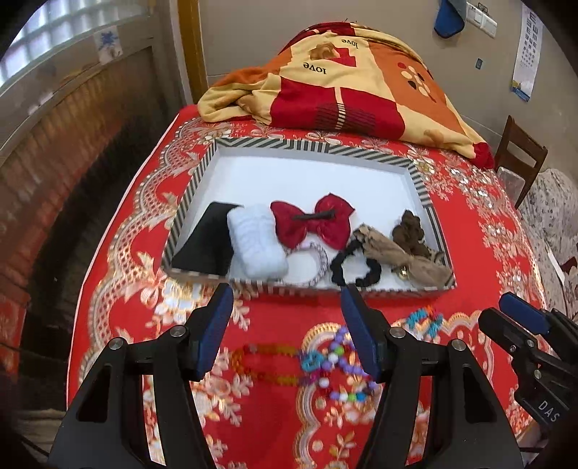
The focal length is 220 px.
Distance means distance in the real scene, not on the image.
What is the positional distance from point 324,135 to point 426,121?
252 millimetres

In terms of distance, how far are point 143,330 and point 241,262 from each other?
0.463ft

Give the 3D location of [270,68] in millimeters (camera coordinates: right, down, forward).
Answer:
(-34, -371, 387)

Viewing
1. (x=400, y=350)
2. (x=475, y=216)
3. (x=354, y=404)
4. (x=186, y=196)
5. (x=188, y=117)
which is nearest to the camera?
(x=400, y=350)

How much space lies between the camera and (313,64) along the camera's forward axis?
0.39m

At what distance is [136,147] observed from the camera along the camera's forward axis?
43.2 cm

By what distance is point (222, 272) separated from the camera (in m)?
0.21

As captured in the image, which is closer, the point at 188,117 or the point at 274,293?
the point at 274,293

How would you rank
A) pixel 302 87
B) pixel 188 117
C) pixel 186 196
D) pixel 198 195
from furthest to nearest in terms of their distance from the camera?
pixel 188 117 → pixel 302 87 → pixel 198 195 → pixel 186 196

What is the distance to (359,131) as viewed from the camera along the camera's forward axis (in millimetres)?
391

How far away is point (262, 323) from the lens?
0.21 m

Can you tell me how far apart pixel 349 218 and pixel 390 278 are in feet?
0.31

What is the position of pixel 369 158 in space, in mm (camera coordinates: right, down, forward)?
(135, -126, 329)

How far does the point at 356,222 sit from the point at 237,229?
0.508 feet

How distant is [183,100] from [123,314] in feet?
2.27

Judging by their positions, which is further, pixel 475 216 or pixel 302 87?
pixel 302 87

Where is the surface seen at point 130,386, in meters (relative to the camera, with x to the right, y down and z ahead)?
(-0.055, 0.053, 0.050)

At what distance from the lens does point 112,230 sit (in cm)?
26.1

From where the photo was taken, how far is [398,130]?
14.83 inches

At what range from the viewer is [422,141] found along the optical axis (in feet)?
1.28

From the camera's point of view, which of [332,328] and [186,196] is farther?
[186,196]

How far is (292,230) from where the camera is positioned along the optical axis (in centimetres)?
25.3

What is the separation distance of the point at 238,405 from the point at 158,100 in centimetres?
69.9
